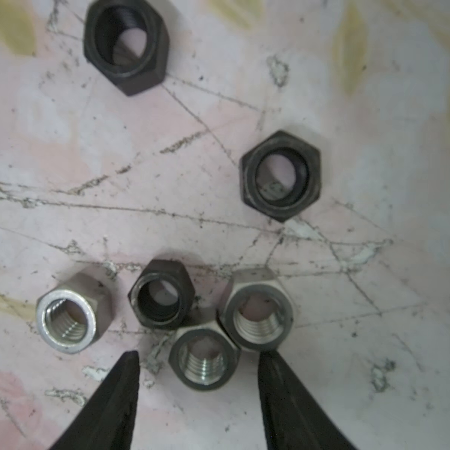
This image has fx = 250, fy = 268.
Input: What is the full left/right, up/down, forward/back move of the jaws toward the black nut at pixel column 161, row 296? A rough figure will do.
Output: 14 mm left / 22 mm up / 11 mm forward.
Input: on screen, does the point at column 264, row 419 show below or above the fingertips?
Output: Below.
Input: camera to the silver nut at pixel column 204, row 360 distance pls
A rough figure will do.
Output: 98 mm.
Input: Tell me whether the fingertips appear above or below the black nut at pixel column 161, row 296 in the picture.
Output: Below.
